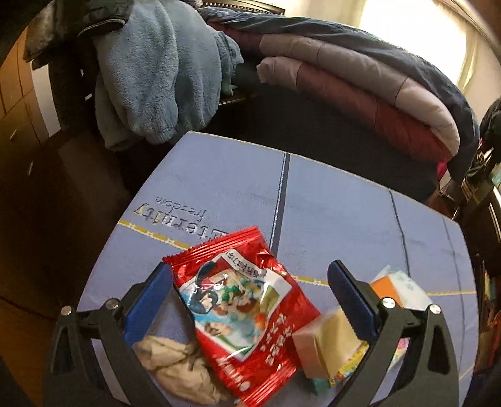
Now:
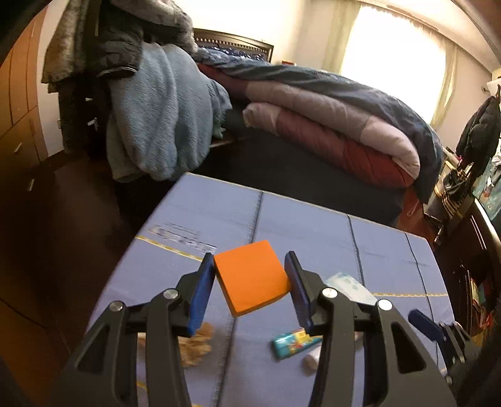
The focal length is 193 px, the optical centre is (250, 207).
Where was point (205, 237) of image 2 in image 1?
[213, 218]
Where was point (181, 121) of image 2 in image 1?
[182, 74]
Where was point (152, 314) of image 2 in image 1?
on the gripper
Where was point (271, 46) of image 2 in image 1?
[283, 10]
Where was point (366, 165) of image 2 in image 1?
[402, 133]
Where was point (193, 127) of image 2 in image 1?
[198, 81]
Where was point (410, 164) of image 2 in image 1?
[450, 138]
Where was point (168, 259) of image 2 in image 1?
[160, 255]
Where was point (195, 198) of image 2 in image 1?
[198, 162]
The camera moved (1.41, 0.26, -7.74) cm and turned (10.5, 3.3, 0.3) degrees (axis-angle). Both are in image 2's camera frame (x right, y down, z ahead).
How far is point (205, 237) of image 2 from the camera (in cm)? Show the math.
Match in image 1: (213, 218)
Lens distortion: small
Corrected for the turn = (213, 218) rotated by (-10.5, -3.3, -0.3) degrees = (200, 255)
Shift in y = 255 - 237 = 18 px
Pixels from centre = 255 - 207 = 48 px
Depth = (focal length * move down - pixels from centre * move ahead) / shift = (193 * 0.26 - 48 * (-7.74)) / 18 = (50.18 - (-371.52)) / 18 = 421.7 / 18 = 23.4 cm
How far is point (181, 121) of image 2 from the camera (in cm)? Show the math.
Match in image 1: (182, 74)
Lens distortion: too large to triangulate
Depth by eye: about 40.8 cm
